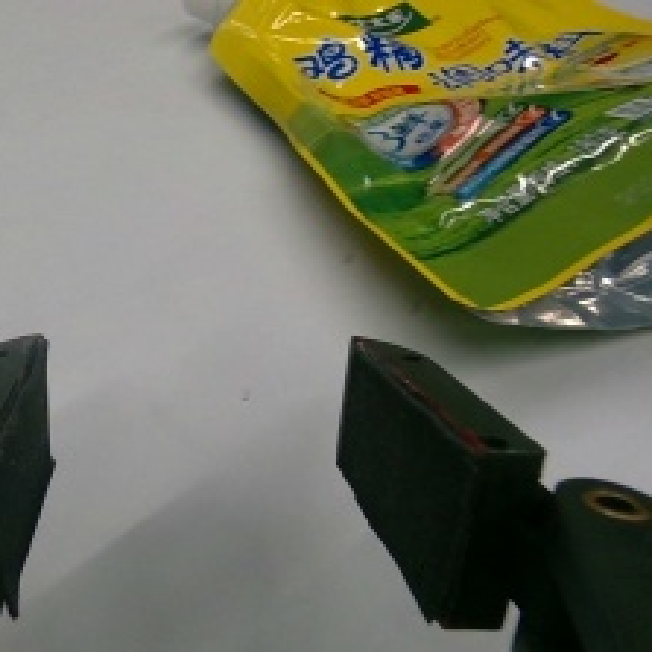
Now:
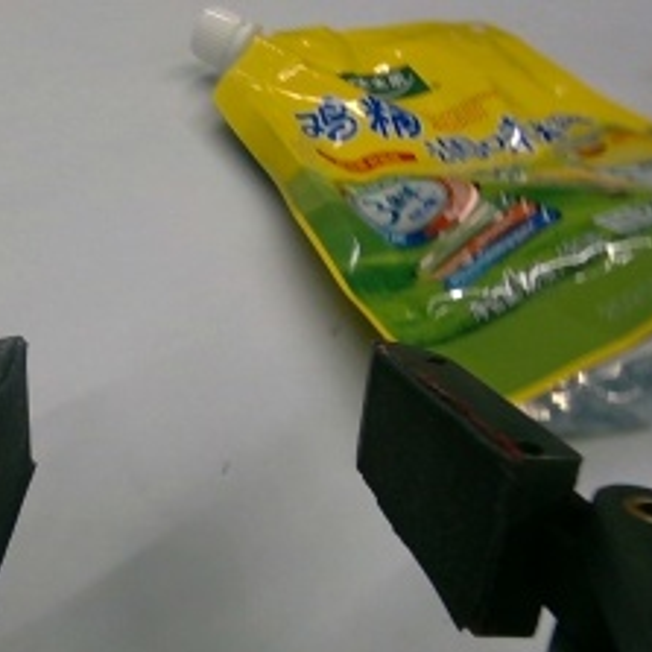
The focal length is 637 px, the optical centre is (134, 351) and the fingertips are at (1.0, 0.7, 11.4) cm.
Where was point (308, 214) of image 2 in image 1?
[312, 147]
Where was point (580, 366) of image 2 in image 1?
[601, 254]
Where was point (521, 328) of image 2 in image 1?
[537, 226]
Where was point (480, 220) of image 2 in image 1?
[489, 132]
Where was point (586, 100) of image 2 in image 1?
[596, 16]
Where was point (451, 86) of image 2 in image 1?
[452, 17]
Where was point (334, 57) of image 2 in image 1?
[329, 2]
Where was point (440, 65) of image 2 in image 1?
[439, 1]
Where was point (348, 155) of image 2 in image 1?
[351, 92]
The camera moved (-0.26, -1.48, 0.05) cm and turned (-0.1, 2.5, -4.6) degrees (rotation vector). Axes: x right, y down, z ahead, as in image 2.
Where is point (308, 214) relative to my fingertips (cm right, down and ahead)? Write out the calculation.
Same point in image 1: (312, 147)
Lens distortion: small
Without the rotation = (312, 147) rotated by (0.1, -2.5, 4.6) degrees = (298, 162)
Parallax in y = 162 − 214 = -52 px
Pixels from centre = 162 − 351 = -189 px
Depth = (focal length × move down − pixels from centre × move ahead) / parallax = (637 × (-1.48) − (-189) × 0.05) / (-52) = (-942.76 − (-9.45)) / (-52) = -933.31 / (-52) = 17.9 cm
Right of the camera = (x − centre x) × depth / focal length = (308 − 134) × 17.9 / 637 = 4.9 cm
Down from the camera = (y − centre y) × depth / focal length = (214 − 351) × 17.9 / 637 = -3.8 cm
From the fingertips = (right, down, depth) − fingertips = (4.9, -3.8, 17.9) − (1.0, 0.7, 11.4) = (3.9, -4.5, 6.5) cm
Would closing now pinch that exact spot? no
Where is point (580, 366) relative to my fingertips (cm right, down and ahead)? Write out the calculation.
Same point in image 1: (601, 254)
Lens distortion: small
Without the rotation = (601, 254) rotated by (0.1, -2.5, 4.6) degrees = (566, 291)
Parallax in y = 291 − 366 = -75 px
Pixels from centre = 291 − 351 = -60 px
Depth = (focal length × move down − pixels from centre × move ahead) / parallax = (637 × (-1.48) − (-60) × 0.05) / (-75) = (-942.76 − (-3)) / (-75) = -939.76 / (-75) = 12.5 cm
Right of the camera = (x − centre x) × depth / focal length = (580 − 134) × 12.5 / 637 = 8.8 cm
Down from the camera = (y − centre y) × depth / focal length = (366 − 351) × 12.5 / 637 = 0.3 cm
From the fingertips = (right, down, depth) − fingertips = (8.8, 0.3, 12.5) − (1.0, 0.7, 11.4) = (7.8, -0.4, 1.1) cm
Would closing now pinch that exact spot? no
